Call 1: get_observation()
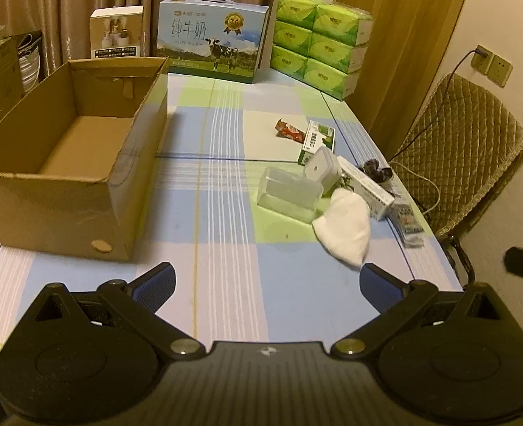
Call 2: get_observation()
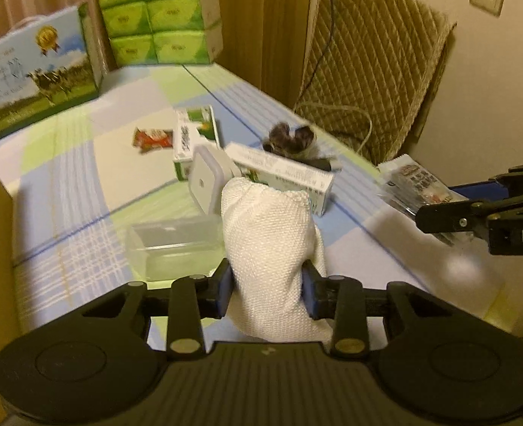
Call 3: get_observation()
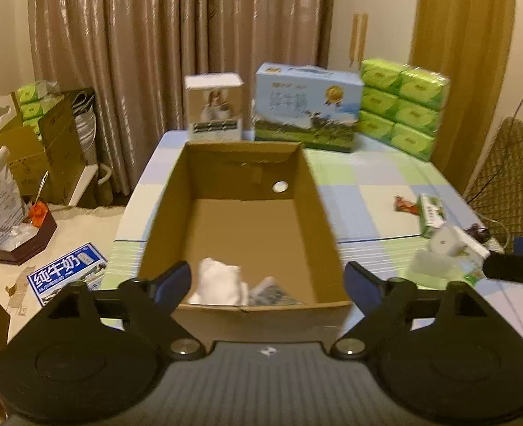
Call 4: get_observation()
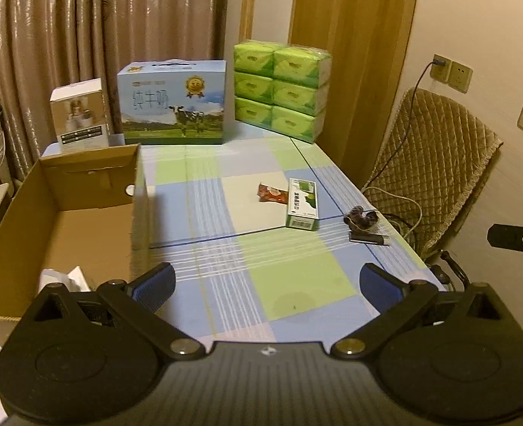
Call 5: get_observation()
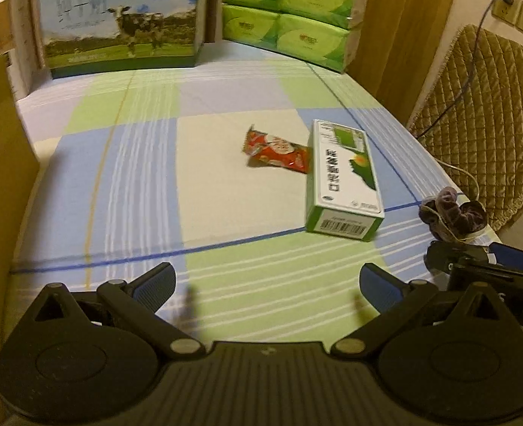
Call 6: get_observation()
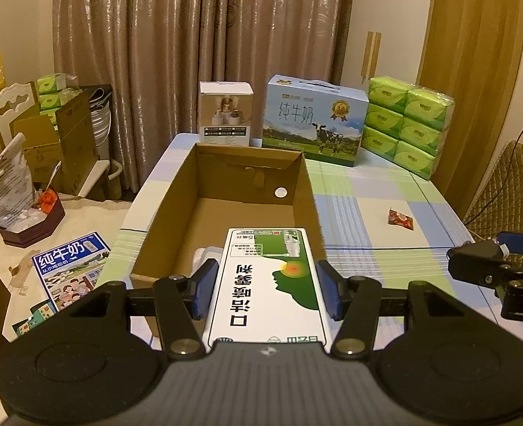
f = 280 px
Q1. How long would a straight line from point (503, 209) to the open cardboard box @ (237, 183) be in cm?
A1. Around 98.9 centimetres.

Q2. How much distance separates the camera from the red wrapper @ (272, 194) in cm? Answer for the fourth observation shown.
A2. 57.0 centimetres or so.

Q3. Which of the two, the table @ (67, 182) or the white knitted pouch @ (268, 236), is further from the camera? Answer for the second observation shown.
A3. The table, by depth.

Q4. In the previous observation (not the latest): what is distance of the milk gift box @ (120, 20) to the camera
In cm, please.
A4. 31.0 centimetres, roughly.

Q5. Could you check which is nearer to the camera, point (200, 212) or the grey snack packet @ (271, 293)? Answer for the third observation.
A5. The grey snack packet @ (271, 293) is closest.

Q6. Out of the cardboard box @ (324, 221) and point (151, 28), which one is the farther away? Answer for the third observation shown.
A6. Farther: point (151, 28)

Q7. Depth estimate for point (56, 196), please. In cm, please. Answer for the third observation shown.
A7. Depth: 94.7 centimetres.

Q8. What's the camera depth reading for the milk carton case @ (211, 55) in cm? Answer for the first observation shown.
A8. 63.4 centimetres.

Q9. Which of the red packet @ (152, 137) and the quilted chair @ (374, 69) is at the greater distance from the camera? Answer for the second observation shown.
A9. That's the quilted chair.

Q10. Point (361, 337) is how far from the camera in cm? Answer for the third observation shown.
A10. That's 6.4 centimetres.

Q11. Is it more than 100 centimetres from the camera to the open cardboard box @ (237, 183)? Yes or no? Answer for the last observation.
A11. No.

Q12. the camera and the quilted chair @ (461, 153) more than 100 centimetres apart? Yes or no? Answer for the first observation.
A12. No.

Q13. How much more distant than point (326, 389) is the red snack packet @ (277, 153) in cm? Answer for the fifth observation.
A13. That's about 20.1 centimetres.

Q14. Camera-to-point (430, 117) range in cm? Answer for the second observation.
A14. Maybe 67.2 centimetres.

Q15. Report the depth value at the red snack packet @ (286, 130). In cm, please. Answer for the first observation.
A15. 53.4 centimetres from the camera.

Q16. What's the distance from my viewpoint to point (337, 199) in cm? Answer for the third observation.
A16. Somewhere near 58.9 centimetres.

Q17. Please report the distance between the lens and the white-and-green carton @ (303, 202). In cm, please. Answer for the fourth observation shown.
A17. It's 52.9 centimetres away.

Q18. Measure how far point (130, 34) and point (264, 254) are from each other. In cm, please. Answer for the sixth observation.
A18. 170.1 centimetres or so.

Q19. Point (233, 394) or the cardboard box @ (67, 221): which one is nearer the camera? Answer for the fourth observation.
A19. Point (233, 394) is closest.

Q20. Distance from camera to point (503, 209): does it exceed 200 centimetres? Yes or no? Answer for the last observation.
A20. No.

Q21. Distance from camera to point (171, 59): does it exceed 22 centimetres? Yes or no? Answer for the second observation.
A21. Yes.

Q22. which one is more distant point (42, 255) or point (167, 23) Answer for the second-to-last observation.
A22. Point (167, 23) is the farther one.

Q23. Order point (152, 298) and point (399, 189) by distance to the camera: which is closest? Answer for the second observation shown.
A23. Point (152, 298), it seems.

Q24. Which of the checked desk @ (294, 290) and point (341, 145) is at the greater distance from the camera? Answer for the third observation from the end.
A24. My answer is point (341, 145).

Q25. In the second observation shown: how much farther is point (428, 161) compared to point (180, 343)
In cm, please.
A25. Just about 68.9 centimetres.

